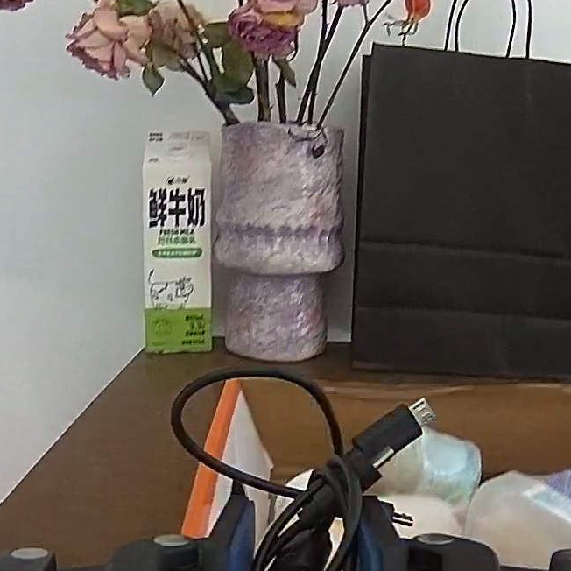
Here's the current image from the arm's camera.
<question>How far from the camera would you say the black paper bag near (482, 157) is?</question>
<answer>24.6 inches</answer>
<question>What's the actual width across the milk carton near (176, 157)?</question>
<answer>2.8 inches</answer>
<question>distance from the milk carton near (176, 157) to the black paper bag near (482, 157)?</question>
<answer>12.4 inches</answer>
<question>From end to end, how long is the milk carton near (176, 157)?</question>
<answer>9.4 inches</answer>
